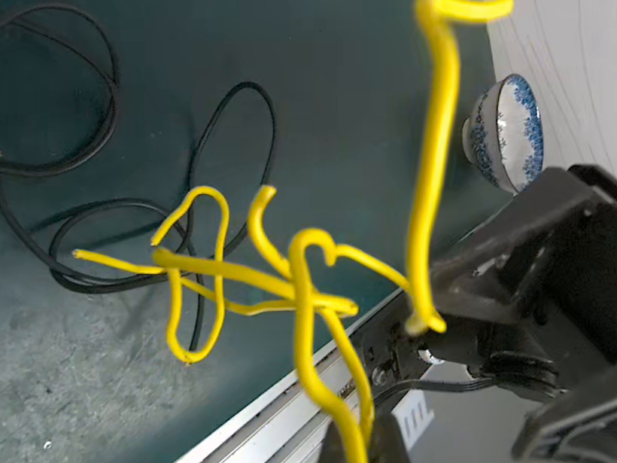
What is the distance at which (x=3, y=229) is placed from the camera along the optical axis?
0.759 feet

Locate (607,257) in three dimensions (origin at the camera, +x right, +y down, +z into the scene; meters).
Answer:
(0.114, 0.008, 0.186)

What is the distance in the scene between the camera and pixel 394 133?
435 mm

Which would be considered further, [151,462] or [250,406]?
[250,406]

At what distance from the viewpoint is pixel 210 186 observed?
304mm

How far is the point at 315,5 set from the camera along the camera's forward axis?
36.2 cm

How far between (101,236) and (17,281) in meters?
0.039

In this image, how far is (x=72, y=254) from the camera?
252 mm

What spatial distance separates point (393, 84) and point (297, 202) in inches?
6.00

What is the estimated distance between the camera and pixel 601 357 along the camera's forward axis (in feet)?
0.635

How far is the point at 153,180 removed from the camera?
279 mm

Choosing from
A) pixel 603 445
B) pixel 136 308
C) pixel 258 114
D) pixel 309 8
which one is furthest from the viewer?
pixel 309 8

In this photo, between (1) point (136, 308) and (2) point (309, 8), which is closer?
(1) point (136, 308)

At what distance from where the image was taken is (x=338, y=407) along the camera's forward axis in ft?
0.330

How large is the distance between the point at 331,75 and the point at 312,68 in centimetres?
2.1

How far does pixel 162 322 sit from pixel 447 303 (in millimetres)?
166

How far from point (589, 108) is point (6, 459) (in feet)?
2.027

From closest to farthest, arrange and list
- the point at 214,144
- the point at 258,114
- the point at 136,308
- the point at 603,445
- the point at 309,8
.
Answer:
the point at 603,445, the point at 136,308, the point at 214,144, the point at 258,114, the point at 309,8

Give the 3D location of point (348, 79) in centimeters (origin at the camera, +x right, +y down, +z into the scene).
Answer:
(3.2, -11.4, 38.9)

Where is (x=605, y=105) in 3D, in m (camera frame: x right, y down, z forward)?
(0.353, -0.140, 0.560)

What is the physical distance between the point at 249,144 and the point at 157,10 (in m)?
0.091

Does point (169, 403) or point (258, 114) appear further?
point (258, 114)

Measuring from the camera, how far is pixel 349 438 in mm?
90
